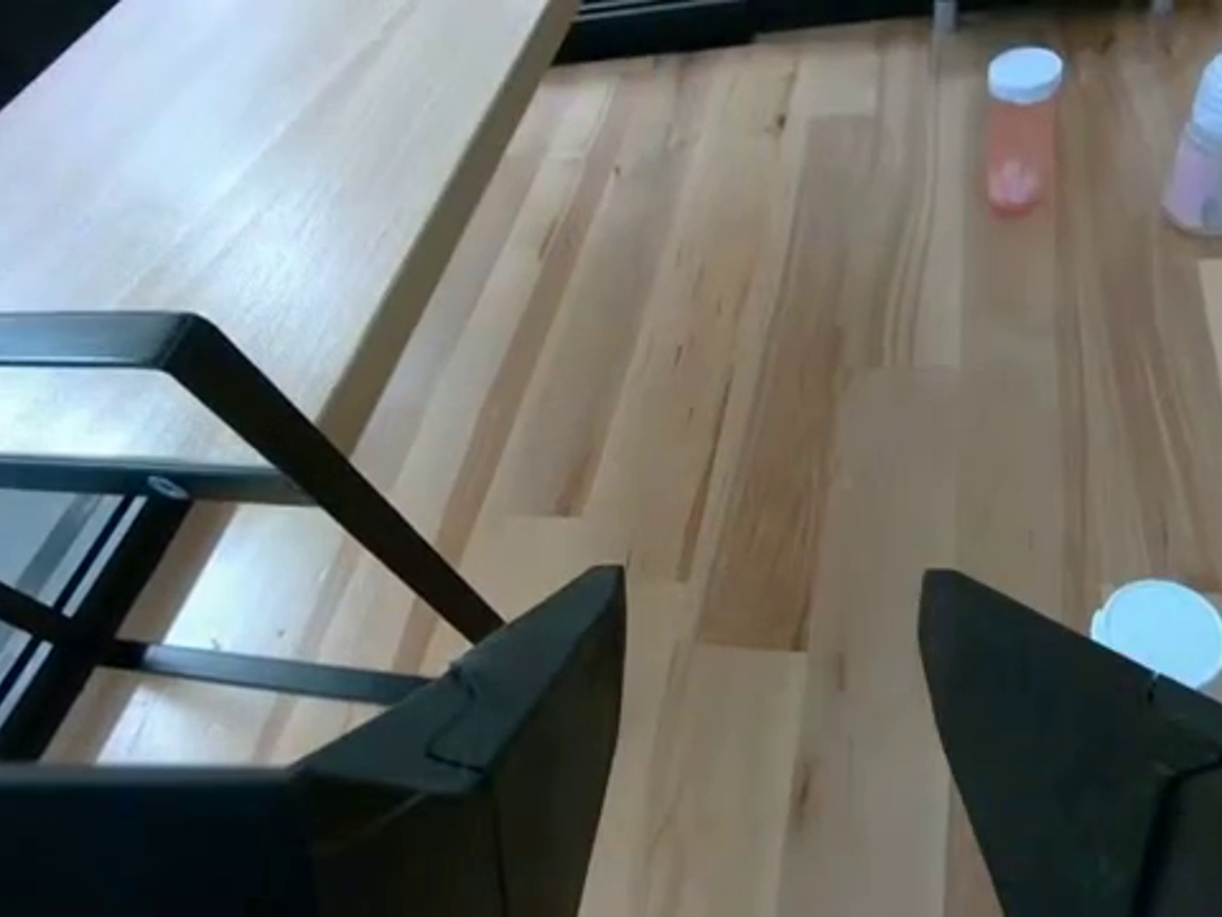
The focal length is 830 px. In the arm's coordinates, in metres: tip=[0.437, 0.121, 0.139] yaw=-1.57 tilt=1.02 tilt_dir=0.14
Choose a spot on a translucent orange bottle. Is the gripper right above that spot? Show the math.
Translucent orange bottle: at (1027, 67)
Spot straight below the gripper: (875, 858)
Offset right in the picture ≈ 0.093 m
Offset up in the picture ≈ 0.256 m
Picture right, in the arm's axes = (cos(yaw), sin(yaw)) = (cos(-1.57), sin(-1.57)) = (0.001, -1.000)
Picture up, in the arm's axes = (-sin(yaw), cos(yaw)) = (1.000, 0.001)
Move = offset right × picture right + offset up × picture up = 0.093 × (0.001, -1.000) + 0.256 × (1.000, 0.001) = (0.256, -0.093) m
New position = tip + move = (0.437, 0.121) + (0.256, -0.093) = (0.693, 0.028) m
Length of the move = √(0.256² + (-0.093)²) = 0.272 m
Lined up (within 0.02 m)? 0.272 ≥ 0.02, so no
